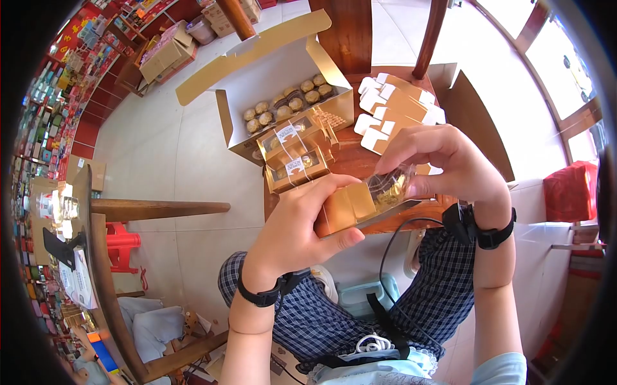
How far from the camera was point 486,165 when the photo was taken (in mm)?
120

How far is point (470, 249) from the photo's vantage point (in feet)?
0.850

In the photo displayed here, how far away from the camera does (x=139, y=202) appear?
44.0cm

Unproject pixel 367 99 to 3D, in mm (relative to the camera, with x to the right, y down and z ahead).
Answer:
(126, -213, 391)

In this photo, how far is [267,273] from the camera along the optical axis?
7.50 inches

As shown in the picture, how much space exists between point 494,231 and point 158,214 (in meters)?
0.834

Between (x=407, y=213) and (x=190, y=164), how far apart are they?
3.787 ft

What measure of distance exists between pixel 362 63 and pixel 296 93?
0.579 ft

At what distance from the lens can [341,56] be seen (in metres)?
0.358

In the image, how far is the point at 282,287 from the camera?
10.31 inches

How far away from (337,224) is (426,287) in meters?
0.308

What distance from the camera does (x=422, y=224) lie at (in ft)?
1.172

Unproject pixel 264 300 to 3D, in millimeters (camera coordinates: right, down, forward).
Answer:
(-59, 134, 221)

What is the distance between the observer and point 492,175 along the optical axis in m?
0.121

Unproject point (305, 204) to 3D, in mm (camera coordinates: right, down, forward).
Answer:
(-5, 8, 178)

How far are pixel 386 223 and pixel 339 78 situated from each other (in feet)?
0.936

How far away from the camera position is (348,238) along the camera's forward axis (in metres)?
0.167
